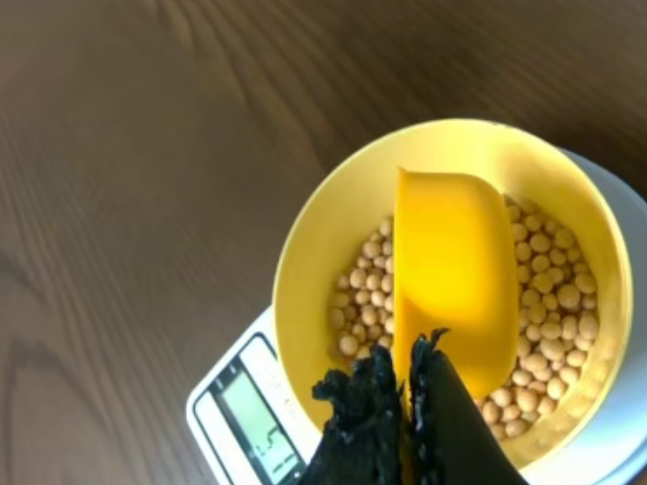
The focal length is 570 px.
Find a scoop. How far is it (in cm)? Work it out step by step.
Pixel: (456, 259)
Edges: (395, 282), (517, 284)
Size in the image = √((517 − 395)² + (284 − 282)²) = 122 px
True size ≈ 3.0 cm
Distance from the camera = focal length × true size ÷ size in the image = 570 × 3.0 ÷ 122 = 14.0 cm
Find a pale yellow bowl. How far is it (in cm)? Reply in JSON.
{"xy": [459, 145], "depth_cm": 20.4}
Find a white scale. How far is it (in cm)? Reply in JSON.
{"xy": [255, 431], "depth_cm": 25.9}
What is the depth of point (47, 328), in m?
0.353
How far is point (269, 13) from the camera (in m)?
0.377
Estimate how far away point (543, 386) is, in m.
0.193
